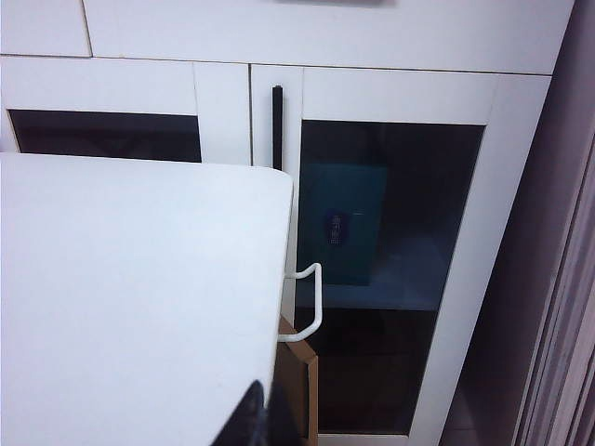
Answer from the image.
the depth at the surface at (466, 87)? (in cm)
around 57.0cm

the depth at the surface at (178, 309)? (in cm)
around 29.9cm

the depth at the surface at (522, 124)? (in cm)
around 59.7cm

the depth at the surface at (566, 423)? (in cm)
around 62.0cm

